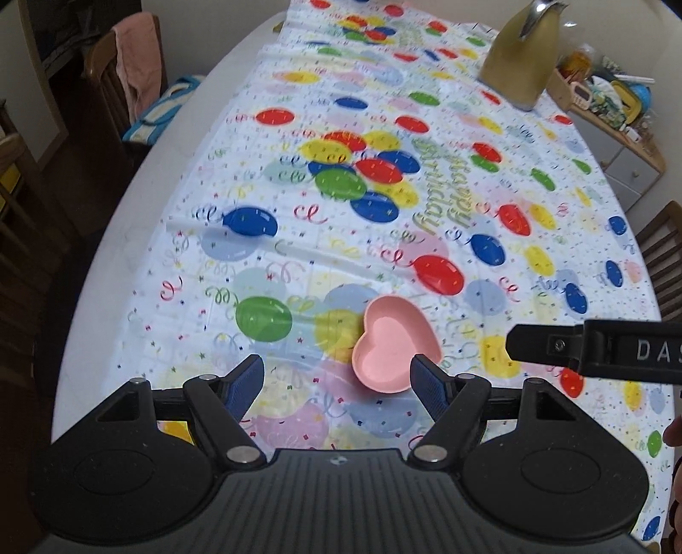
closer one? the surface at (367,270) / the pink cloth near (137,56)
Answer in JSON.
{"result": "surface at (367,270)"}
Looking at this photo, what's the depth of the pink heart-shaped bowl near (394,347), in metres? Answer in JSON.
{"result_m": 0.243}
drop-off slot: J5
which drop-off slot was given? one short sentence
The drop-off slot is J5.
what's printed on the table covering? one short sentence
It has colorful balloons, curly streamers and confetti printed on a white background.
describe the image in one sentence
A black gripper with blue-padded fingers is over a party-themed tablecloth with a pink heart-shaped dish on it and a gold jug near the far end.
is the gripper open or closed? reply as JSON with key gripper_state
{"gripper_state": "open"}
